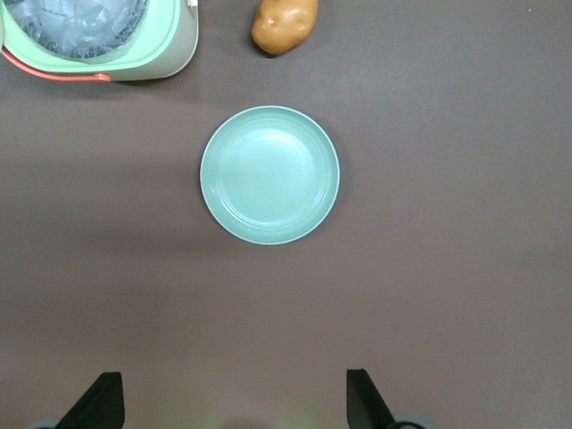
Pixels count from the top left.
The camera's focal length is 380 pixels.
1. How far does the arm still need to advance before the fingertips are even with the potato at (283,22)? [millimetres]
Around 335 mm
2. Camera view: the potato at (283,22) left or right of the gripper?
Right
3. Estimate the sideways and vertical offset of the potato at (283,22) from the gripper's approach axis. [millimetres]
Right by 33 mm and up by 271 mm
